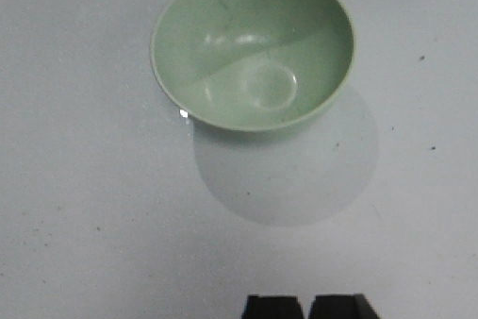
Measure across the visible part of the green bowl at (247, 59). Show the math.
True size ≈ 13.6 cm
Edge pixels: (152, 60), (352, 60)
Size in pixels = 352 − 152 = 200 px
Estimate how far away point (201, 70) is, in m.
0.369
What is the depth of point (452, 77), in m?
0.368
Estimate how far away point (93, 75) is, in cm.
36.6
